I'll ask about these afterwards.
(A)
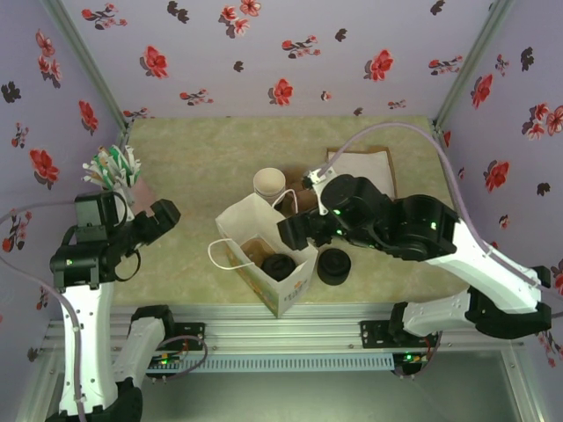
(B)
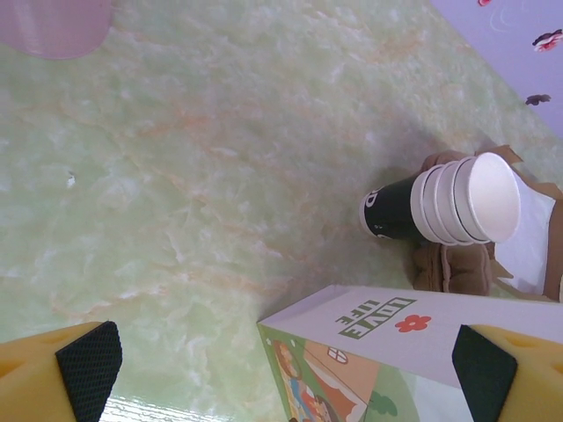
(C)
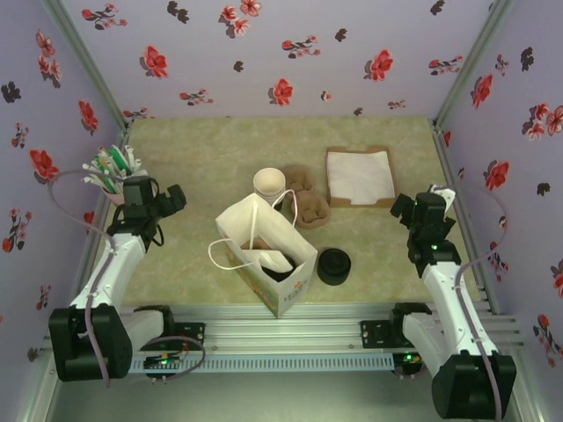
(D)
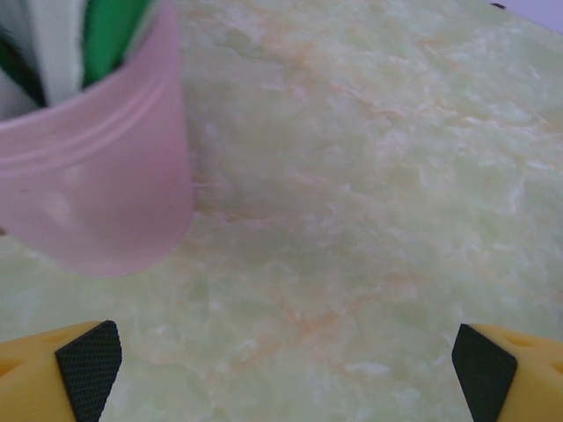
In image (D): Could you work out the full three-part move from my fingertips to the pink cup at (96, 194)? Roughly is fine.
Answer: Approximately 0.07 meters to the left, 0.02 meters up and 0.04 meters forward.
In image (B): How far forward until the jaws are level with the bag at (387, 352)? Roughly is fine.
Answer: It's 0.08 meters.
